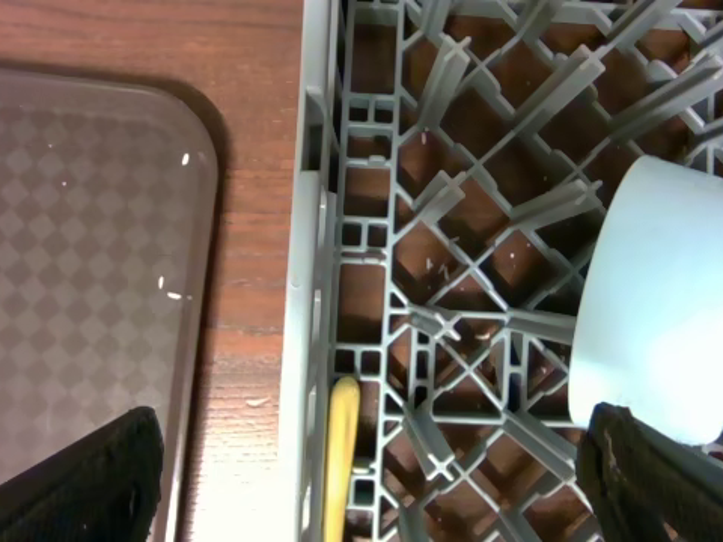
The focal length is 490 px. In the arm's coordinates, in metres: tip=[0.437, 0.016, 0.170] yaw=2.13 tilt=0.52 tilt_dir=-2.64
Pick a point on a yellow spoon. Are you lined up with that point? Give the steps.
Yellow spoon: at (342, 453)
Going straight down, the gripper lands at: (355, 361)
Offset right in the image ≈ -0.006 m
Offset up in the image ≈ -0.043 m
Image right, in the arm's axes = (cos(yaw), sin(yaw)) = (cos(2.13), sin(2.13)) = (-0.531, 0.848)
Image up, in the arm's axes = (-sin(yaw), cos(yaw)) = (-0.848, -0.531)
Move = offset right × image right + offset up × image up = -0.006 × (-0.531, 0.848) + (-0.043) × (-0.848, -0.531) = (0.040, 0.018) m
Target = tip + move = (0.437, 0.016) + (0.040, 0.018) = (0.477, 0.034) m
Length of the move = √(0.040² + 0.018²) = 0.044 m
Lined up (within 0.02 m)? 0.044 ≥ 0.02, so no
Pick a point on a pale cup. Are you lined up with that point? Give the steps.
Pale cup: at (678, 303)
Going straight down, the gripper lands at: (355, 361)
Offset right in the image ≈ 0.103 m
Offset up in the image ≈ 0.030 m
Image right, in the arm's axes = (cos(yaw), sin(yaw)) = (cos(2.13), sin(2.13)) = (-0.531, 0.848)
Image up, in the arm's axes = (-sin(yaw), cos(yaw)) = (-0.848, -0.531)
Move = offset right × image right + offset up × image up = 0.103 × (-0.531, 0.848) + 0.030 × (-0.848, -0.531) = (-0.080, 0.071) m
Target = tip + move = (0.437, 0.016) + (-0.080, 0.071) = (0.357, 0.087) m
Length of the move = √((-0.080)² + 0.071²) = 0.107 m
Lined up (within 0.02 m)? 0.107 ≥ 0.02, so no
